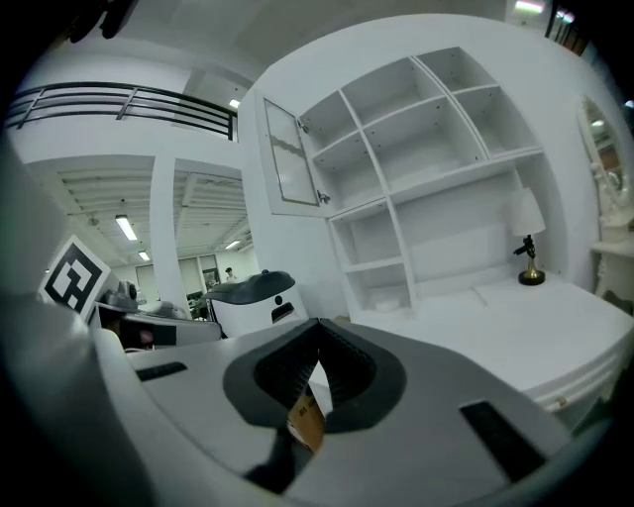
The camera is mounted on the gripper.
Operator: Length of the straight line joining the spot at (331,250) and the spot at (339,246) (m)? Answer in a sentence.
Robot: A string stretched from the spot at (331,250) to the spot at (339,246) would measure 0.322 meters.
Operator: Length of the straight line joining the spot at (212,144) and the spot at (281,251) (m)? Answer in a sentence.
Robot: A string stretched from the spot at (212,144) to the spot at (281,251) would measure 1.659 meters.
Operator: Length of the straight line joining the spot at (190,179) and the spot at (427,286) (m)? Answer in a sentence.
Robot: A string stretched from the spot at (190,179) to the spot at (427,286) would measure 2.649 meters.
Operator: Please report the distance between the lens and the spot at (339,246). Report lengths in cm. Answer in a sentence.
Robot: The z-distance from the camera to the spot at (339,246) is 69.2 centimeters.
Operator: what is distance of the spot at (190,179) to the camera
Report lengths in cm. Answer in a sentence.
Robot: The distance from the camera to the spot at (190,179) is 150.2 centimeters.
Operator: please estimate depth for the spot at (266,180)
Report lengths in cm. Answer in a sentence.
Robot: From the viewpoint of this photo, the spot at (266,180) is 44.2 centimeters away.
